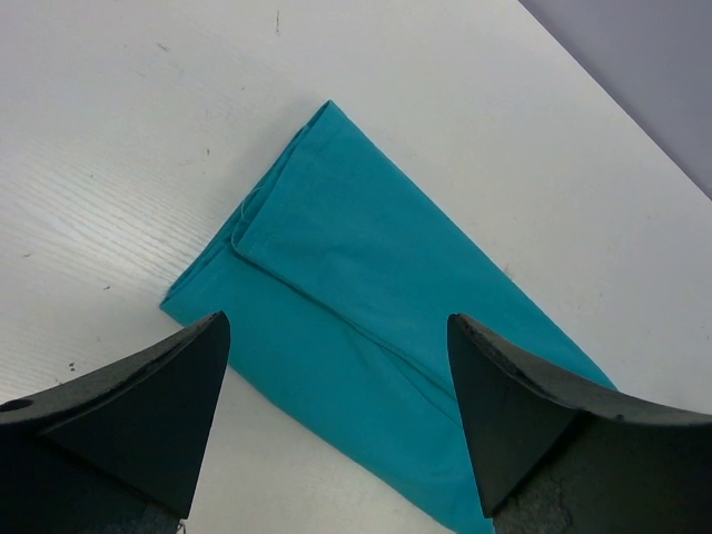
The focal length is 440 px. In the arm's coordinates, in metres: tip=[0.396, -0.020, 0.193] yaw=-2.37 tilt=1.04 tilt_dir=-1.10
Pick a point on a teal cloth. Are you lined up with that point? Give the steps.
Teal cloth: at (337, 272)
Spot straight below the gripper: (237, 313)
Offset right in the picture ≈ 0.073 m
Offset up in the picture ≈ 0.032 m
Picture right, in the arm's axes = (cos(yaw), sin(yaw)) = (cos(-2.37), sin(-2.37)) = (-0.717, -0.697)
Picture up, in the arm's axes = (-sin(yaw), cos(yaw)) = (0.697, -0.717)
Move = offset right · picture right + offset up · picture up = 0.073 · (-0.717, -0.697) + 0.032 · (0.697, -0.717) = (-0.030, -0.074) m
New position = tip + move = (0.396, -0.020) + (-0.030, -0.074) = (0.366, -0.094) m
Length of the move = √((-0.030)² + (-0.074)²) = 0.080 m
Lined up (within 0.02 m)? 0.080 ≥ 0.02, so no
